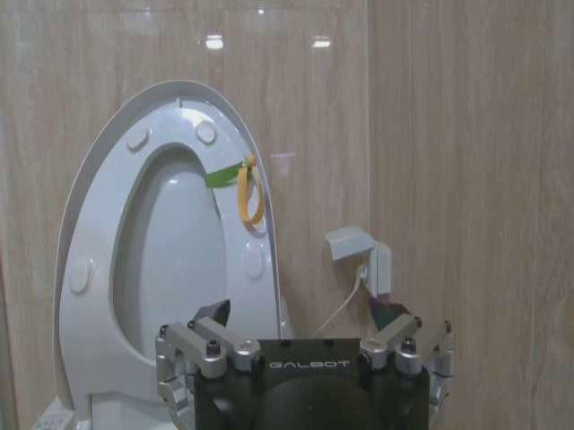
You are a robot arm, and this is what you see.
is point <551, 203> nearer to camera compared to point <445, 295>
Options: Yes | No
Yes

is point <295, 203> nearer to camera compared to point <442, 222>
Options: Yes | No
No

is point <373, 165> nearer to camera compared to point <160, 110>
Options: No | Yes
No

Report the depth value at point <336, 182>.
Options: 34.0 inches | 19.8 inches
34.0 inches

